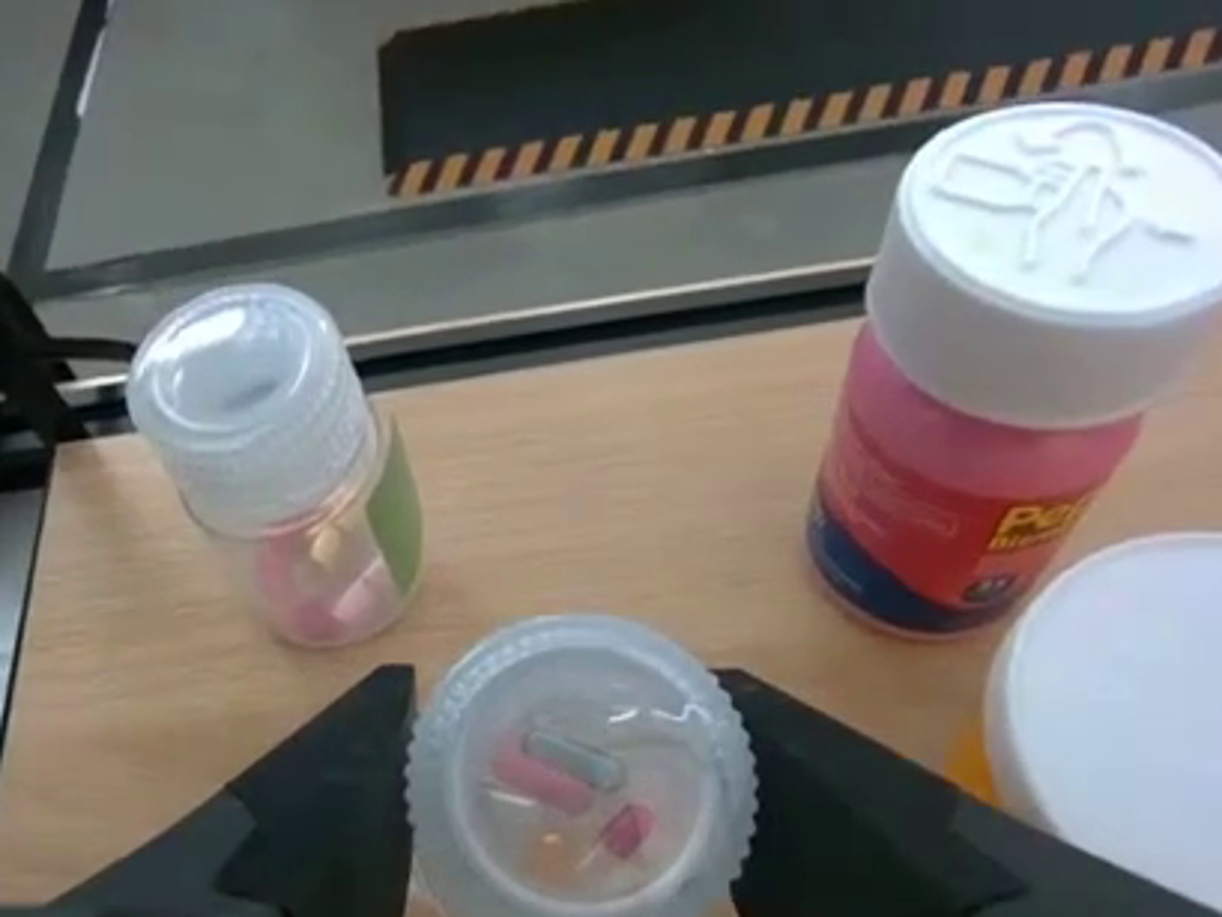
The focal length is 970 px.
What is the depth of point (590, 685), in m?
0.09
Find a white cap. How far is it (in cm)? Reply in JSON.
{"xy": [1074, 234], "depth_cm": 10.7}
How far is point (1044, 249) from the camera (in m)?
0.11
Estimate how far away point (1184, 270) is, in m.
0.10
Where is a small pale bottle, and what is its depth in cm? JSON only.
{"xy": [264, 425], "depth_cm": 13.4}
